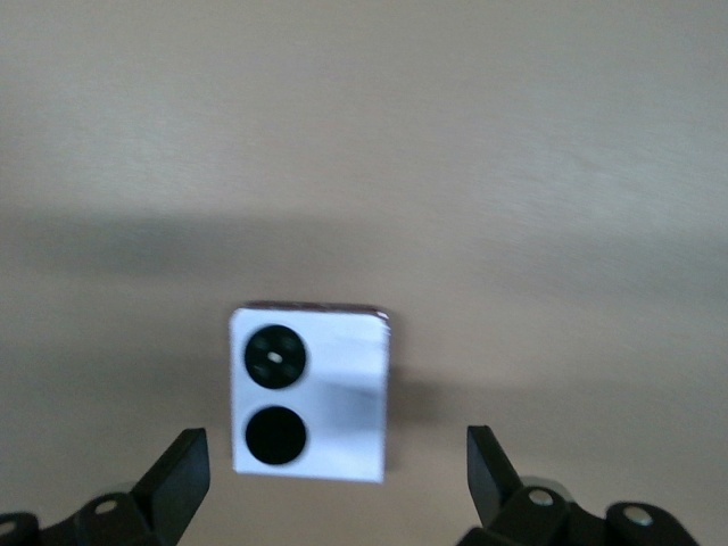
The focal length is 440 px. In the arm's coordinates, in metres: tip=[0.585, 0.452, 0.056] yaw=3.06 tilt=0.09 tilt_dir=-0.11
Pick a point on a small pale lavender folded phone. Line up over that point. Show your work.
Small pale lavender folded phone: pixel (309, 393)
Going straight down, the gripper lands at: (351, 390)
Offset right in the image ~ -0.020 m
Offset up in the image ~ -0.002 m
Image right, in the arm's axes = (cos(yaw), sin(yaw)) = (cos(3.06), sin(3.06)) = (-0.997, 0.082)
Image up, in the arm's axes = (-sin(yaw), cos(yaw)) = (-0.082, -0.997)
Move = offset right * image right + offset up * image up = -0.020 * (-0.997, 0.082) + (-0.002) * (-0.082, -0.997) = (0.020, 0.000) m
Goal = tip + move = (0.585, 0.452) + (0.020, 0.000) = (0.605, 0.452) m
Length of the move = sqrt(0.020**2 + 0.000**2) = 0.02000 m
Lined up before moving (within 0.02 m)? 0.02000 >= 0.02, so no
